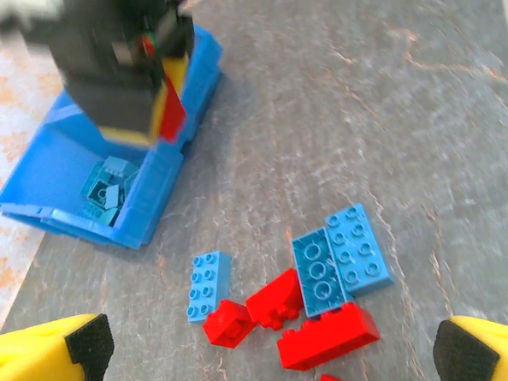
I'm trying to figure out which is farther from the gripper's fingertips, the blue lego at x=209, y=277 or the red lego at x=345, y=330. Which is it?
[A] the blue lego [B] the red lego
[A] the blue lego
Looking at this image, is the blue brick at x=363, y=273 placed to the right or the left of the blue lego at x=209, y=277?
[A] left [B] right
[B] right
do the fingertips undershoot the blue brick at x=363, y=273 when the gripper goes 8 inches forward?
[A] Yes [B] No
[B] No
